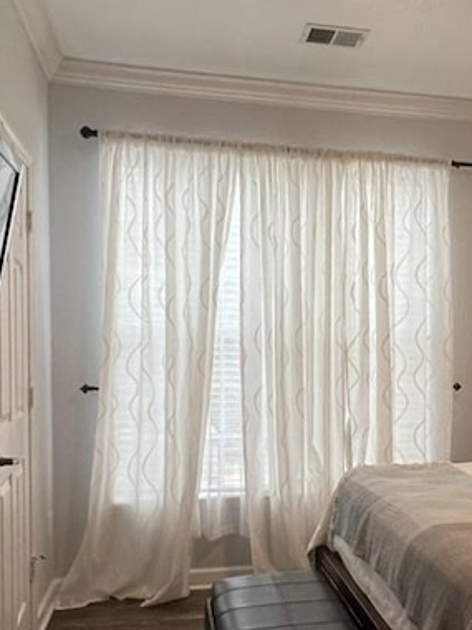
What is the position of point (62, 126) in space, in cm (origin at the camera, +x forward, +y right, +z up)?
(394, -93, 101)

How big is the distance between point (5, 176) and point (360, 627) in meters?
1.84

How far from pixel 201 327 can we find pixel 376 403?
1.14 meters

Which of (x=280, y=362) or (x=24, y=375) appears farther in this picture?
(x=280, y=362)

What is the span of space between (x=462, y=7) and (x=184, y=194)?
170 cm

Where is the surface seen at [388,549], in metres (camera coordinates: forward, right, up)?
(2.17, 0.53, -0.81)

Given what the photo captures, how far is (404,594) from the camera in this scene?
197 centimetres

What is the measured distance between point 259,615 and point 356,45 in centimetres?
277

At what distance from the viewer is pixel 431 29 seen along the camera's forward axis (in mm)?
3249

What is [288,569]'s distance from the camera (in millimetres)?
3744

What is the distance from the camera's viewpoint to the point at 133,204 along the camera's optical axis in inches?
152

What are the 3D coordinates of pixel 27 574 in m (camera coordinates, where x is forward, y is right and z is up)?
(3.01, -0.92, -1.17)

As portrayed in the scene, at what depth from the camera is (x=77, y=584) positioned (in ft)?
12.0

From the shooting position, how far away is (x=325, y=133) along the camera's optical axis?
4.09m

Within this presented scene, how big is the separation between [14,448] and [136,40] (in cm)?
213

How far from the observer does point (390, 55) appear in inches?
141

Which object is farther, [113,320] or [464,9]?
[113,320]

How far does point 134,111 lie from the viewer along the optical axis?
158 inches

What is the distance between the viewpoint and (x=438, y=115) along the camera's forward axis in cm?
415

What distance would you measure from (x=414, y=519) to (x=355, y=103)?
276 centimetres

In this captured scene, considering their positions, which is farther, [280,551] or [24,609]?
[280,551]
